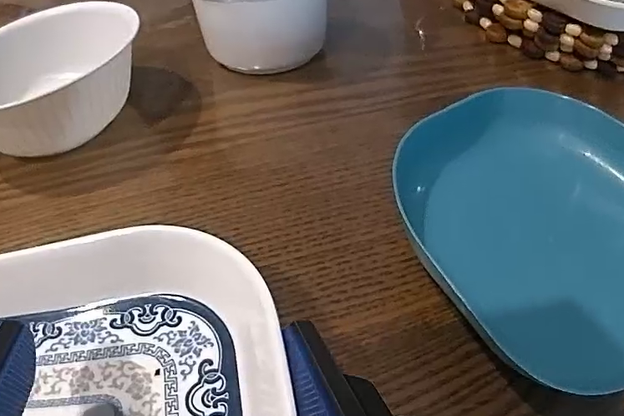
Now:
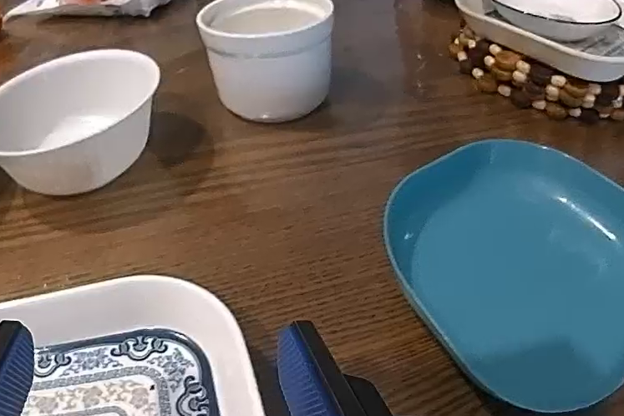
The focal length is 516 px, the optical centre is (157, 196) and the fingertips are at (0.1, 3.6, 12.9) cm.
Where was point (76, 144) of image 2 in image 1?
[45, 99]
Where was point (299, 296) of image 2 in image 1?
[295, 260]
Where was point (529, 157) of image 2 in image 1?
[546, 106]
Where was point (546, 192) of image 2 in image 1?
[566, 144]
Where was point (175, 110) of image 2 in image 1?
[160, 65]
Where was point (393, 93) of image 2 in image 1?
[394, 42]
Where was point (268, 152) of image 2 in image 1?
[259, 104]
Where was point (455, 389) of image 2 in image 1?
[477, 367]
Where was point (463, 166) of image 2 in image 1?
[475, 115]
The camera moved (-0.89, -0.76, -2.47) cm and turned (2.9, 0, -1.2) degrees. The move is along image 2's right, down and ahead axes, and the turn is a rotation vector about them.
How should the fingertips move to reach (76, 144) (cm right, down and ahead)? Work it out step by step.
Same point in image 1: (45, 99)
Lens distortion: too large to triangulate
Depth ~ 24.0 cm
Right of the camera = (x - centre x) * depth / focal length = (76 - 157) * 24.0 / 516 = -3.8 cm
Down from the camera = (y - centre y) * depth / focal length = (144 - 196) * 24.0 / 516 = -2.4 cm
From the fingertips = (right, down, depth) - fingertips = (-3.8, -2.4, 24.0) - (0.1, 3.6, 12.9) = (-3.9, -6.0, 11.1) cm
Would closing now pinch that exact spot? no
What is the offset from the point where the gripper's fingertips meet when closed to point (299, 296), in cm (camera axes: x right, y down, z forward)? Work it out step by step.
Same point in image 1: (295, 260)
Lens distortion: small
Without the rotation = (295, 260) rotated by (-2.9, 0, 1.2) degrees = (294, 290)
Shift in y = 290 - 296 = -6 px, too small to triangulate
Depth ~ 20.0 cm
Right of the camera ~ 5.7 cm
Down from the camera ~ 4.0 cm
From the fingertips = (right, down, depth) - fingertips = (5.7, 4.0, 20.0) - (0.1, 3.6, 12.9) = (5.6, 0.4, 7.1) cm
Would closing now pinch that exact spot? no
